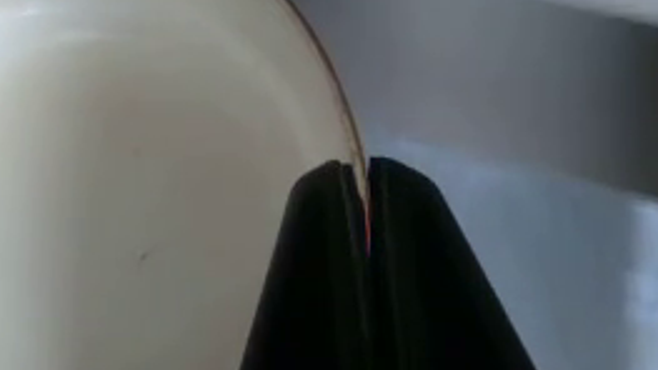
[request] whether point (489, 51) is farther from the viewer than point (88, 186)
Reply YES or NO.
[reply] YES
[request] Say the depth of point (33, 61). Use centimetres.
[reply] 17.0 centimetres
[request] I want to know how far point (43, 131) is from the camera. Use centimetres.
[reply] 17.0 centimetres
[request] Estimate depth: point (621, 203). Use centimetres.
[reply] 68.5 centimetres
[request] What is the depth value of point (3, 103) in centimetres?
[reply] 17.1 centimetres
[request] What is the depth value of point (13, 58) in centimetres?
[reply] 17.1 centimetres
